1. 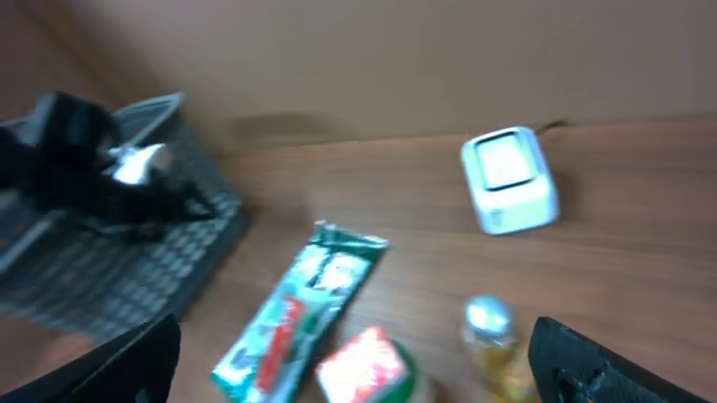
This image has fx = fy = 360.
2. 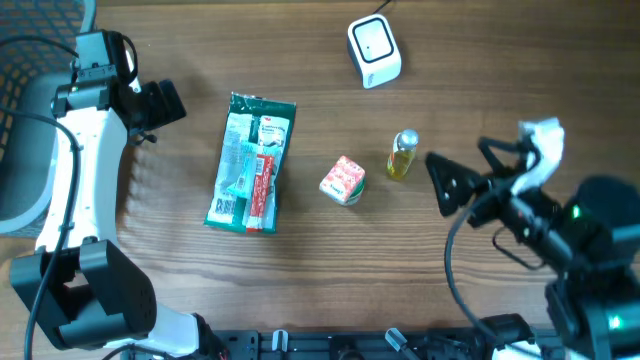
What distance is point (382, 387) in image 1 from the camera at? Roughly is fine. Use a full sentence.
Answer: From the lens, point (382, 387) in image 1 is about 32 centimetres away.
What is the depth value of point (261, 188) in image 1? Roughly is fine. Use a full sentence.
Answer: The picture puts point (261, 188) in image 1 at a depth of 86 centimetres.
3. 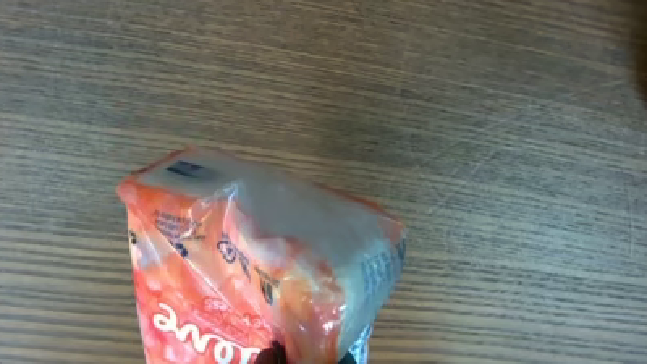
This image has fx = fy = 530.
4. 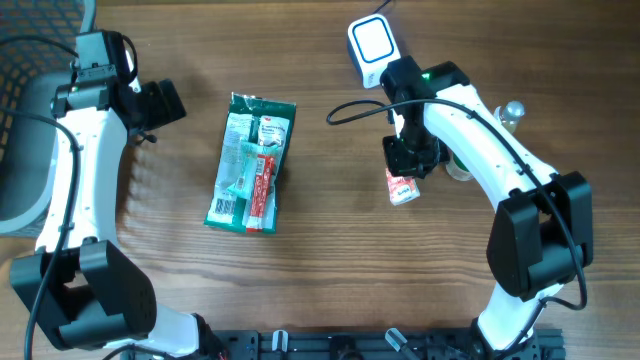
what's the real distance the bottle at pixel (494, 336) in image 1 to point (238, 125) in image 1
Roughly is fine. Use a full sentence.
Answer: The direct distance between the bottle at pixel (494, 336) in image 1 and point (238, 125) in image 1 works out to 88 centimetres.
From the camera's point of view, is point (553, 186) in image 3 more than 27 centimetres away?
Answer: nope
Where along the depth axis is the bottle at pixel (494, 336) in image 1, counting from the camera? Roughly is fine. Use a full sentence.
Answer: Relative to the camera, the bottle at pixel (494, 336) in image 1 sits at a depth of 27 centimetres.
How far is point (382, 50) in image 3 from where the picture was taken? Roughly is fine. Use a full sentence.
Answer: Point (382, 50) in image 3 appears at a camera distance of 15 centimetres.
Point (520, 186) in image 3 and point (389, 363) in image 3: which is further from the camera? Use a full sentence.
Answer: Out of point (520, 186) in image 3 and point (389, 363) in image 3, the one further from the camera is point (389, 363) in image 3.
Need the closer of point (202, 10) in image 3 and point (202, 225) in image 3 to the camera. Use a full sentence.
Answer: Between point (202, 10) in image 3 and point (202, 225) in image 3, the lens is nearest to point (202, 225) in image 3.
